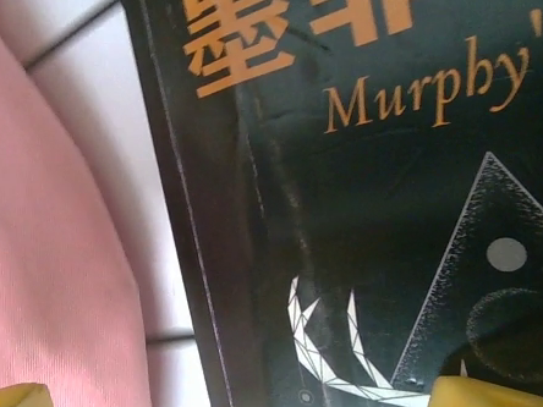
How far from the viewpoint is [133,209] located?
0.144 meters

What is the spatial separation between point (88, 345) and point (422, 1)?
0.110m

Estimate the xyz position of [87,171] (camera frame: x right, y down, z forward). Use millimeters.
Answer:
(-53, -9, 136)

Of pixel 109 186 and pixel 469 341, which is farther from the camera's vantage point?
pixel 109 186

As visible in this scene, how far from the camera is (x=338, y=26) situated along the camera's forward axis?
3.66 inches

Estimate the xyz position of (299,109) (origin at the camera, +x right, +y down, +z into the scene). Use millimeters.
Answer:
(5, -19, 99)

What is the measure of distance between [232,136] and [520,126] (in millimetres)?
55

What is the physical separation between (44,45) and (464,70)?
0.427 feet

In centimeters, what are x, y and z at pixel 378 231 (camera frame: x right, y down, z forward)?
(2.0, 0.5, 9.5)

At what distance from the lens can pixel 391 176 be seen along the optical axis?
9.2cm

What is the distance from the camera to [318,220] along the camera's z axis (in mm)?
100

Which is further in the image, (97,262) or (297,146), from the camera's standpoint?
(97,262)

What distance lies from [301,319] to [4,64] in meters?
0.113

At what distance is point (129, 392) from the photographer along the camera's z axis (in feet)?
0.418

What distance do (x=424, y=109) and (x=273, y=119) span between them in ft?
0.098

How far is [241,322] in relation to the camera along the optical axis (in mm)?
113

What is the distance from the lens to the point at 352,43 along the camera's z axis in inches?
3.63

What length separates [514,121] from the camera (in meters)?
0.082

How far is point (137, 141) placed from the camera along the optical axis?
0.140 metres

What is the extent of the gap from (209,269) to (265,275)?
0.016 m

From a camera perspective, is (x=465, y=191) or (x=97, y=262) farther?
(x=97, y=262)
